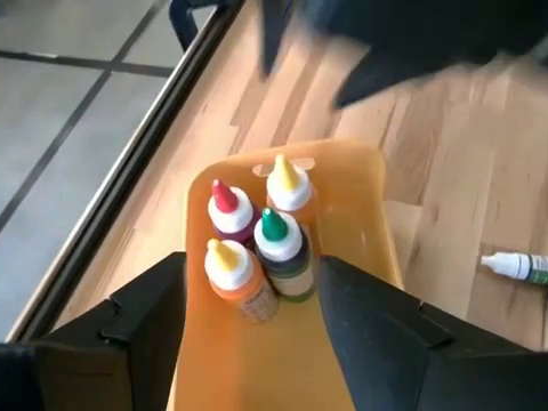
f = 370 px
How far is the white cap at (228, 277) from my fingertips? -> 11.5cm
